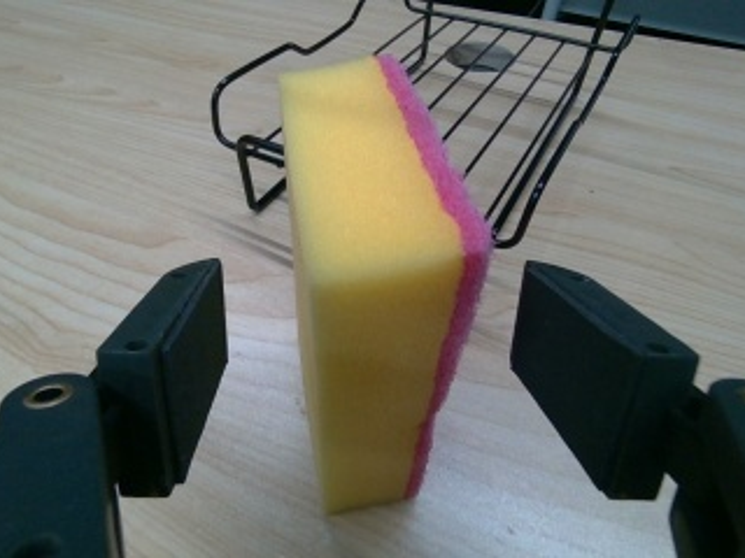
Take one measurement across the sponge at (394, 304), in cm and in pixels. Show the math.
Real size: about 12.2 cm
Edges: (377, 58), (409, 497)
Size in the image = sqrt((409 - 377)^2 + (497 - 58)^2) = 440 px
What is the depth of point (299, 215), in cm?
8.8
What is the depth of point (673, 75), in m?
0.337
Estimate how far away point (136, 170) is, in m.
0.280
